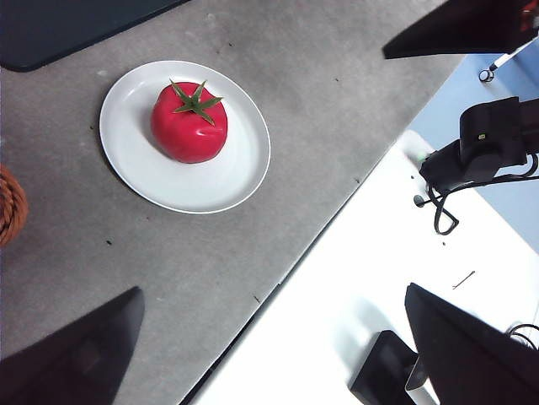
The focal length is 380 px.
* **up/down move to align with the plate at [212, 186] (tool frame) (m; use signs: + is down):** 0.062
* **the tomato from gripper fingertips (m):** 0.290
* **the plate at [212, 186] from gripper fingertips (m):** 0.318
